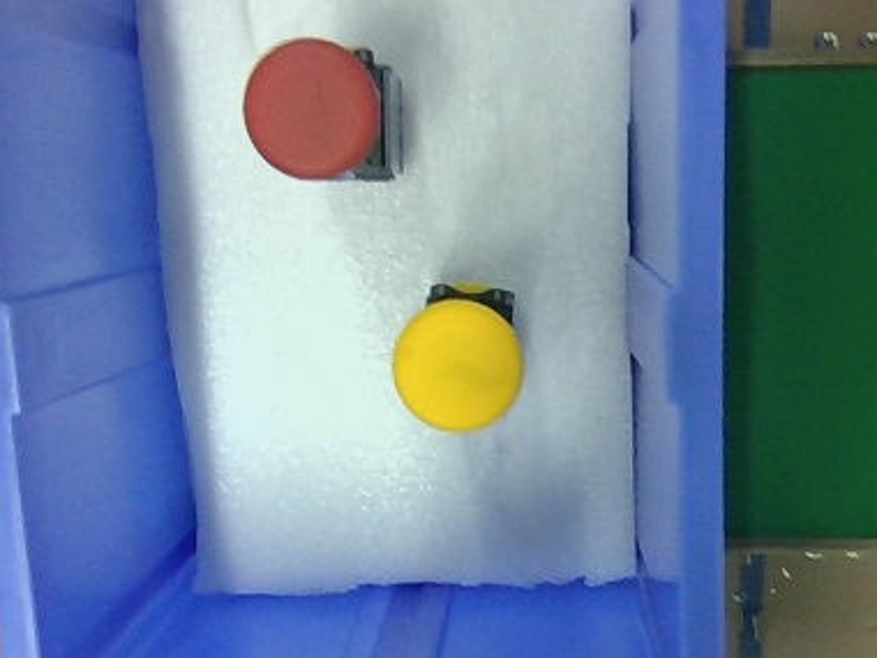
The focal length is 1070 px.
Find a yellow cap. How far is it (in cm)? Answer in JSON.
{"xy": [458, 359], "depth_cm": 30.9}
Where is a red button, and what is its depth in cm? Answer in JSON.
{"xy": [310, 93], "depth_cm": 27.6}
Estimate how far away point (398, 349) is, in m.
0.31
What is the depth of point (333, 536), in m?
0.37
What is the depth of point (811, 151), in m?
0.31
